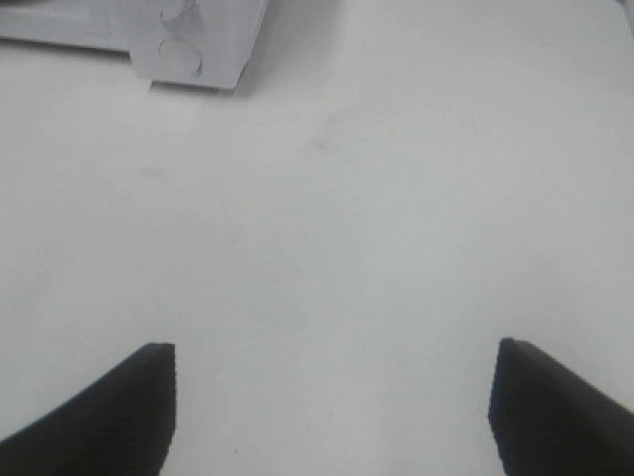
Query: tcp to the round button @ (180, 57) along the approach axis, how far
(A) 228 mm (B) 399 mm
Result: B
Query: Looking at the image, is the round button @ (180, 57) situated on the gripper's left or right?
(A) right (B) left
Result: B
